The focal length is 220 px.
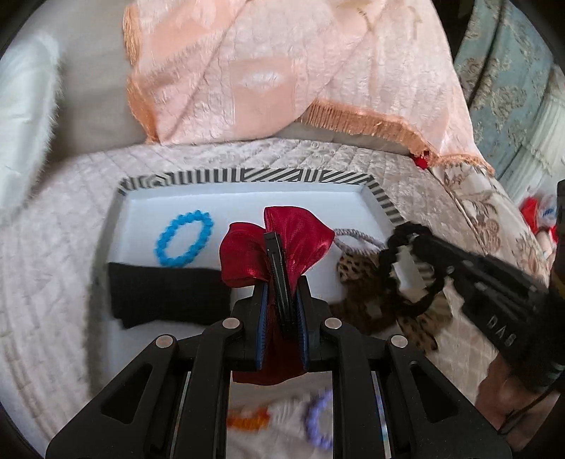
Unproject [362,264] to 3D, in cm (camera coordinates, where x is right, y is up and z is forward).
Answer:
(8.1, -3.2, 20.3)

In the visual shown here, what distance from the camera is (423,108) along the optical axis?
356 millimetres

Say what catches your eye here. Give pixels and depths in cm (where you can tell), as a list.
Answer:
- blue bracelet (184, 238)
- black band (166, 293)
- striped tray (380, 198): 27.0 cm
- leopard scrunchies (357, 272): 19.9 cm
- purple bracelet (314, 420)
- red bow (297, 230): 12.2 cm

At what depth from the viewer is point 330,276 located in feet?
0.683

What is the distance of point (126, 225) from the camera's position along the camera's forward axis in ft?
0.646

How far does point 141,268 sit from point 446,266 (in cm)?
22.3

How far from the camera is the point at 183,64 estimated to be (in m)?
0.229

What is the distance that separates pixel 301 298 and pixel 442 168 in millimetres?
617

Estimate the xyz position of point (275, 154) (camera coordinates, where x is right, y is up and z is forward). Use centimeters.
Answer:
(-0.6, 12.5, 33.6)

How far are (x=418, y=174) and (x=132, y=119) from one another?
2.004ft

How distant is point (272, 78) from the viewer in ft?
0.906

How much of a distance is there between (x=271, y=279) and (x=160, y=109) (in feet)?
1.100

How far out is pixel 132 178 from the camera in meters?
0.201

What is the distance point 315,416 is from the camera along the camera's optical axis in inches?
4.72

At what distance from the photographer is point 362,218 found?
27.4 cm

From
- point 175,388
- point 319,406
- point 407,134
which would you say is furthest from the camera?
point 407,134

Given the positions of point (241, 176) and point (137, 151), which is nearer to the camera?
point (241, 176)

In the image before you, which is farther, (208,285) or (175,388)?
(208,285)
